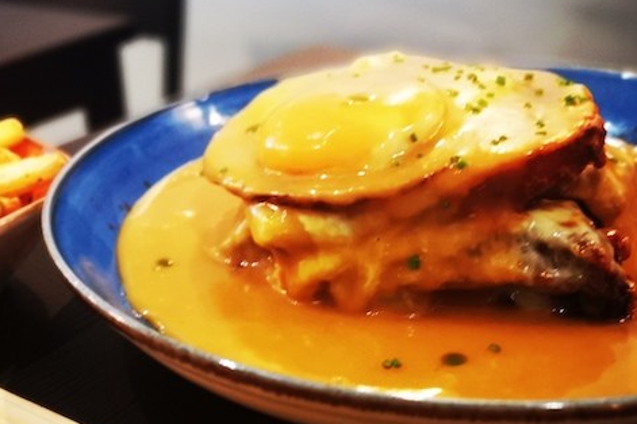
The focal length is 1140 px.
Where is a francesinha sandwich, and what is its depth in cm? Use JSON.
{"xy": [428, 187], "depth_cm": 32.2}
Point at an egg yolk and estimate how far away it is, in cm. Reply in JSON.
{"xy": [349, 130], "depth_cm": 33.6}
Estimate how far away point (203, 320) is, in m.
0.33
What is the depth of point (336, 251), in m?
0.33
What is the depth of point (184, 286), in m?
0.34
